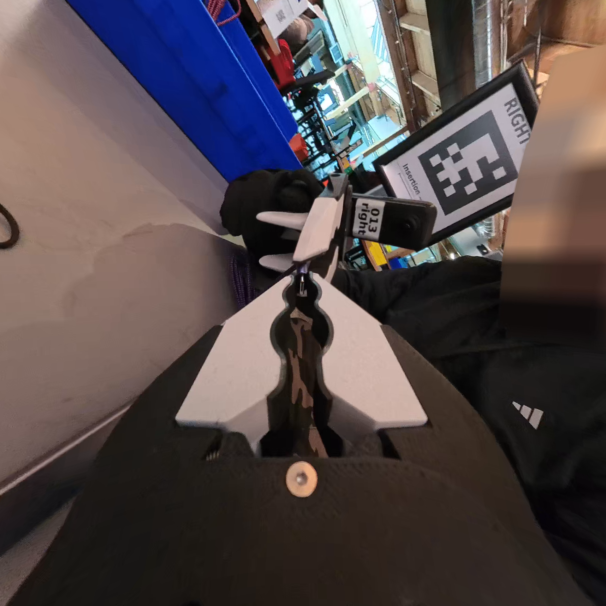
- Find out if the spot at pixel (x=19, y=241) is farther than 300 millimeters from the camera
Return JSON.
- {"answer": false}
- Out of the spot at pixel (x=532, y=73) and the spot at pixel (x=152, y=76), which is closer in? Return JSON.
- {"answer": "spot at pixel (x=152, y=76)"}
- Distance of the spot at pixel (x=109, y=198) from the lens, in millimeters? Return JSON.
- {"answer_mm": 188}
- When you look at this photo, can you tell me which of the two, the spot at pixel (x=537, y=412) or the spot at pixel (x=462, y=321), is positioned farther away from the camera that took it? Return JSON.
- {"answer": "spot at pixel (x=462, y=321)"}
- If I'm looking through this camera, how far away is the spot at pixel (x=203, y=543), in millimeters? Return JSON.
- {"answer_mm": 41}
